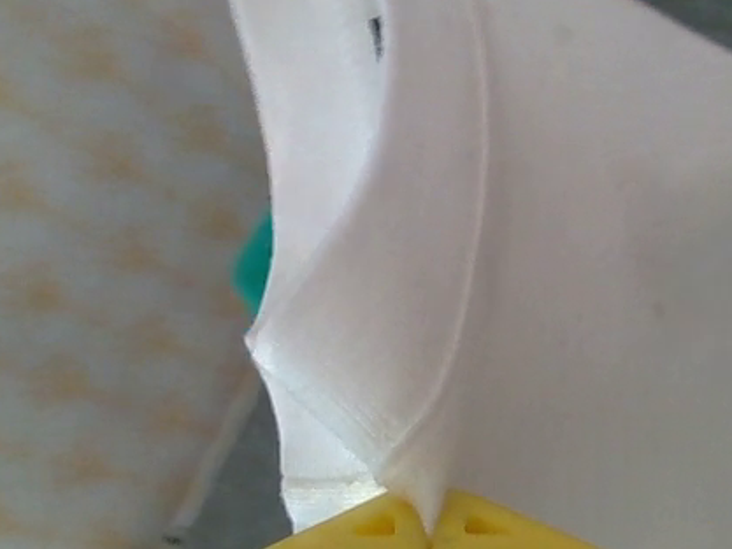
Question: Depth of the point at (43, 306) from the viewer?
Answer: 67.6cm

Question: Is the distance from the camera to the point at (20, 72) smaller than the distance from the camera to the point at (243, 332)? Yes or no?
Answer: Yes

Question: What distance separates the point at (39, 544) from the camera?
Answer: 71.7cm

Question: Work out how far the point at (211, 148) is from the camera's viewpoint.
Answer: 74.2cm

